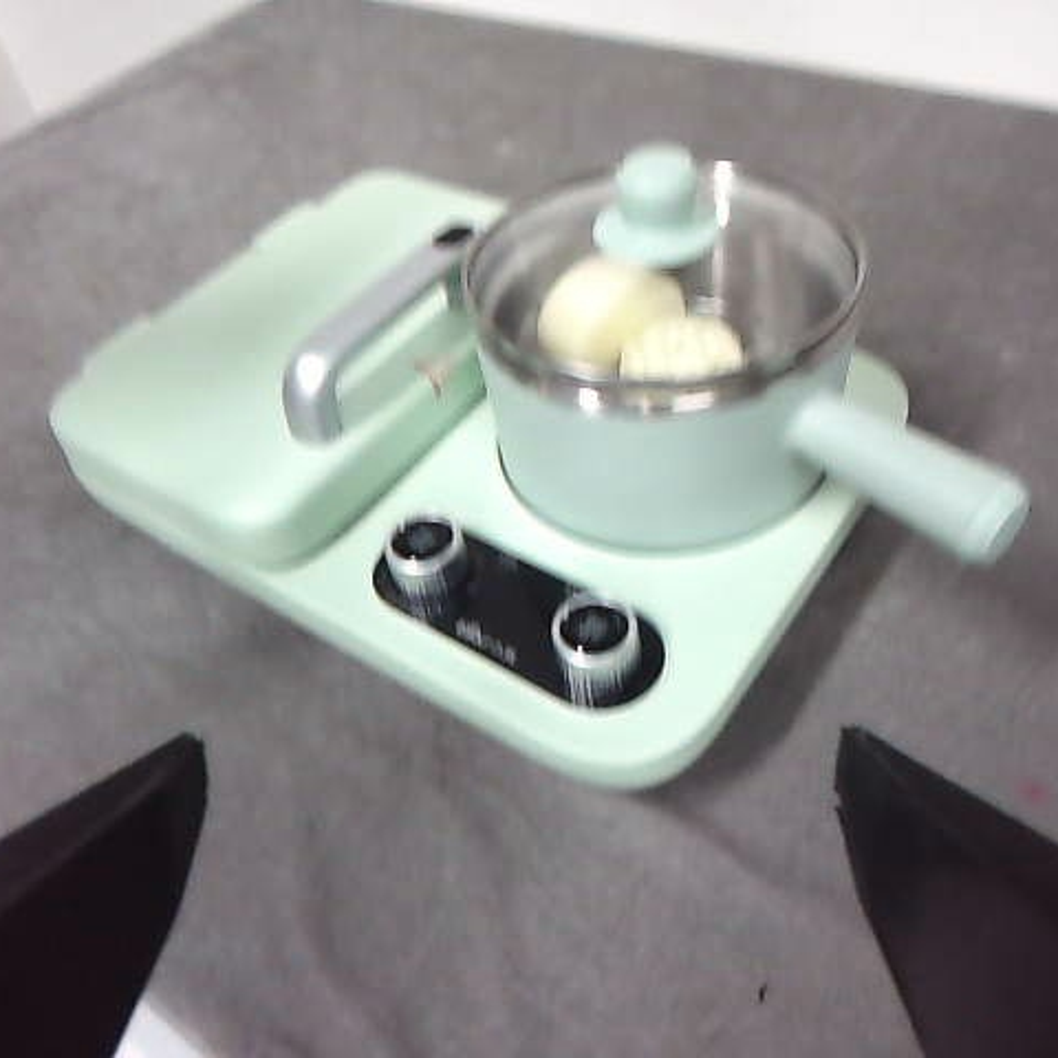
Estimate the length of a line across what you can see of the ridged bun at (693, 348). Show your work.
Physical size ≈ 4.8 cm
Edge pixels: (622, 348), (741, 348)
Size in pixels = 741 − 622 = 119 px
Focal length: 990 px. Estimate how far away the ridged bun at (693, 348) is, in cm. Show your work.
Depth = focal length × physical size ÷ size in pixels = 990 × 4.8 ÷ 119 = 39.9 cm
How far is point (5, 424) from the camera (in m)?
0.607
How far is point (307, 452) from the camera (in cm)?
43.3
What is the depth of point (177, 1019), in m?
0.367
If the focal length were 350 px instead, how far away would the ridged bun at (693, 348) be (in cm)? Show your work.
Depth = focal length × physical size ÷ size in pixels = 350 × 4.8 ÷ 119 = 14.1 cm
